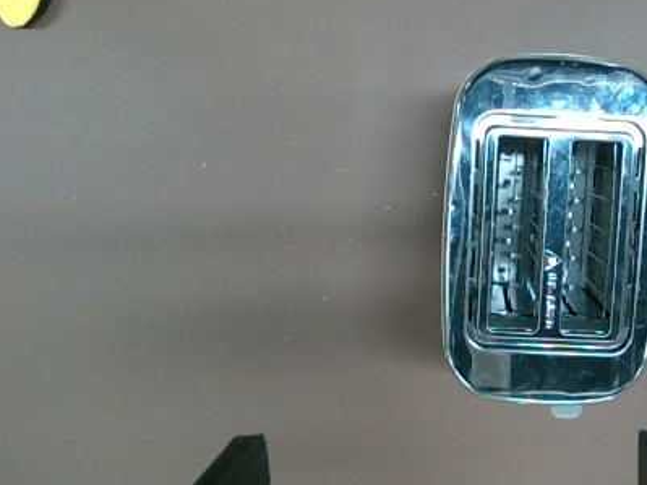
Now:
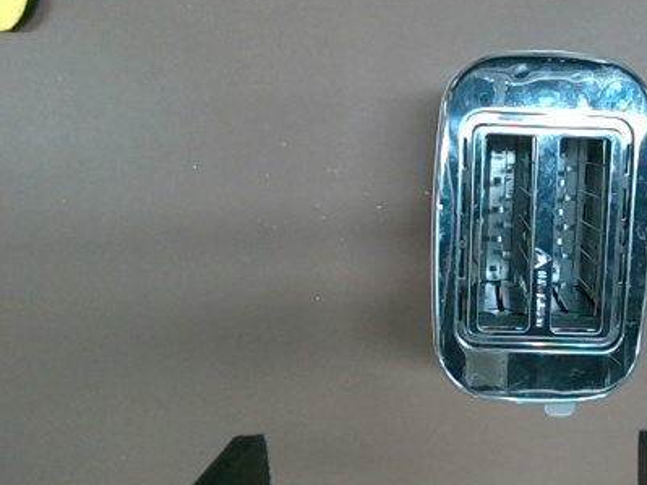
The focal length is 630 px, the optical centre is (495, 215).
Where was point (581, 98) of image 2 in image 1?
[593, 101]
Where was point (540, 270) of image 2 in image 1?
[551, 272]
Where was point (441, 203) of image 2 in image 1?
[453, 204]
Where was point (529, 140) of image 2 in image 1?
[540, 142]
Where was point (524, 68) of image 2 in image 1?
[537, 72]
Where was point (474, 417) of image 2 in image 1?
[479, 418]
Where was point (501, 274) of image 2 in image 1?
[510, 276]
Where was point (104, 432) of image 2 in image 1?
[110, 428]
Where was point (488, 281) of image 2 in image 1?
[496, 283]
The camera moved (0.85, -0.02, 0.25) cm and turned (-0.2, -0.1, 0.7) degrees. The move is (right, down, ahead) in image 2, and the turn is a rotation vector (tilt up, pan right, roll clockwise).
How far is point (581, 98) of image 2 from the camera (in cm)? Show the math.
Match in image 1: (593, 101)
Lens distortion: small
Without the rotation = (593, 101) rotated by (0.2, 0.1, -0.7) degrees = (593, 97)
Shift in x = 593 - 581 = 12 px
Pixels from centre = 593 - 495 = 98 px
Depth = (focal length · move right - pixels from centre · move ahead) / shift = (630 · 0.85 - 98 · 0.25) / 12 = (535.5 - 24.5) / 12 = 511 / 12 = 42.6 cm
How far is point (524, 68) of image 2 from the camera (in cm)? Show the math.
Match in image 1: (537, 72)
Lens distortion: small
Without the rotation = (537, 72) rotated by (0.2, 0.1, -0.7) degrees = (536, 69)
Shift in x = 536 - 524 = 12 px
Pixels from centre = 536 - 495 = 41 px
Depth = (focal length · move right - pixels from centre · move ahead) / shift = (630 · 0.85 - 41 · 0.25) / 12 = (535.5 - 10.25) / 12 = 525.25 / 12 = 43.8 cm
